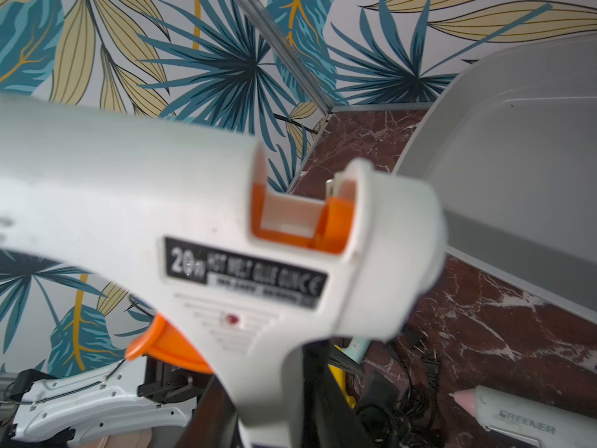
**Question:** Does pixel 55,336 fall at a range of less than 30 centimeters from the camera?
**Answer:** no

**Question:** In this picture, how far from the camera is pixel 159,33?
**Answer:** 51.4 centimeters

**Question:** Give me the range from the camera to pixel 437,50.
**Answer:** 50.9 centimeters

**Question:** Pixel 70,283 closer than pixel 527,79?
**Answer:** no

